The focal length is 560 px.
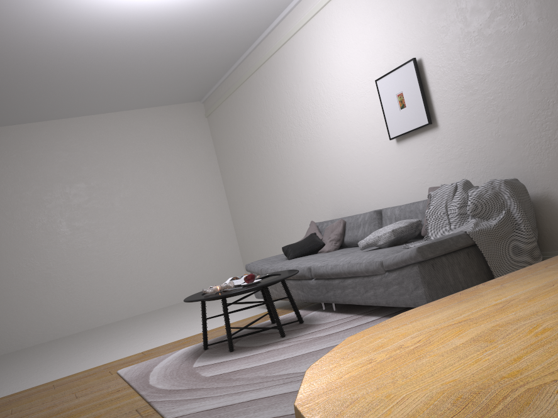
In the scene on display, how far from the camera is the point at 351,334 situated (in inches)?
145

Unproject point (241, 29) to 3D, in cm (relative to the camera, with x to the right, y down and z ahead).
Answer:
(-44, -214, 671)

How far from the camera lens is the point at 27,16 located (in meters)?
5.12

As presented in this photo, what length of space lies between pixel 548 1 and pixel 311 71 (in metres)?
3.07

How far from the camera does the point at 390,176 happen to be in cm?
536

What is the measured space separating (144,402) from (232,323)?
2182 mm

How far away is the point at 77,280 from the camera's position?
333 inches

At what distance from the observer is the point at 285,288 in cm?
449

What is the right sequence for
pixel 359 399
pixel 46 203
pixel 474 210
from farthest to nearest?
pixel 46 203, pixel 474 210, pixel 359 399

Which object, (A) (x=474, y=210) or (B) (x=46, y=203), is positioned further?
(B) (x=46, y=203)

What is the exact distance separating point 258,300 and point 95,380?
9.07 feet

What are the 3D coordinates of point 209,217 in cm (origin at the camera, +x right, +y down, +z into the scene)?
(-117, 14, 940)

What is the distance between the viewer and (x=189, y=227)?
9244 mm

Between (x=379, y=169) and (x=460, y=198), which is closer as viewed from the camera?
(x=460, y=198)

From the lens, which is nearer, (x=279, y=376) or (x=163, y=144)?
(x=279, y=376)

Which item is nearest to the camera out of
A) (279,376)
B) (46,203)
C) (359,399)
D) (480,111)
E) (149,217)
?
(359,399)

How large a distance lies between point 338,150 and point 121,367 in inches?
123

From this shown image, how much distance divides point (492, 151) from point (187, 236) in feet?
19.7

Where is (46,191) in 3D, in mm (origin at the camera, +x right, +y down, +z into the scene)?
(-3466, -262, 8437)

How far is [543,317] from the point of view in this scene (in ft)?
1.10

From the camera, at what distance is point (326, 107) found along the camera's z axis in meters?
6.13

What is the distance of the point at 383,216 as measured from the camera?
507 centimetres

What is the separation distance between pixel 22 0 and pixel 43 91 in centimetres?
255
